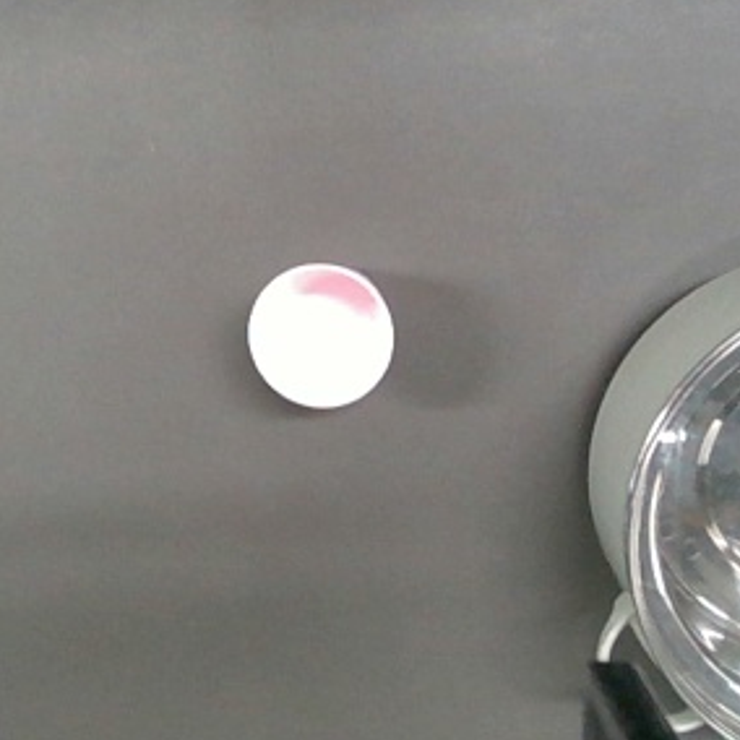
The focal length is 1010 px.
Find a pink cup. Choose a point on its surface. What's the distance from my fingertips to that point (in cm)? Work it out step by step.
Where the fingertips would meet: at (268, 709), depth ≈ 16.4 cm
Pink cup: at (321, 337), depth ≈ 60.1 cm
Ahead = object depth - fingertip depth = 60.1 - 16.4 = 43.7 cm
Right of the fingertips ≈ 0.3 cm
Down from the fingertips ≈ -6.3 cm
Straight-line distance = sqrt(ahead^2 + right^2 + down^2) = sqrt(43.7^2 + 0.3^2 + (-6.3)^2) = 44.2 cm
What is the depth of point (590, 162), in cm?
58.8
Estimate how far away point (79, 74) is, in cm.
61.3
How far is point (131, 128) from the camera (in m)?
0.615
